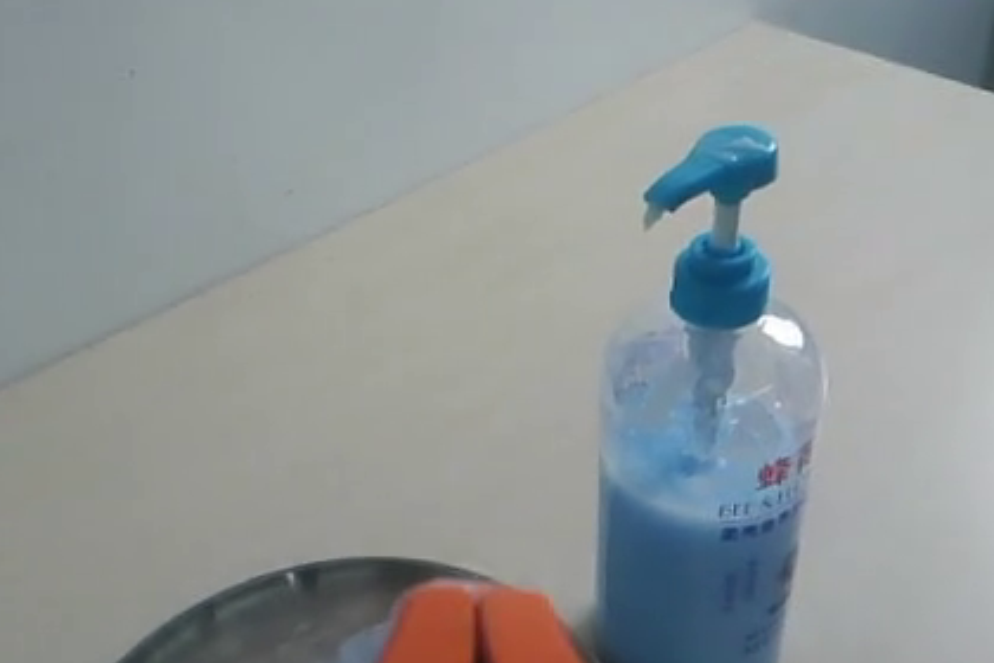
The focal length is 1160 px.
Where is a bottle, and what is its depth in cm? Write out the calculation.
Location: (711, 401)
Edge pixels: (601, 398), (815, 436)
Size in pixels = √((815 - 601)² + (436 - 398)²) = 217 px
Physical size ≈ 8.2 cm
Depth = focal length · physical size / size in pixels = 1160 · 8.2 / 217 = 43.8 cm
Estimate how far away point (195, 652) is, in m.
0.543
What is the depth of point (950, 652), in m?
0.535
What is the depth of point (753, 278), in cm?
41.3
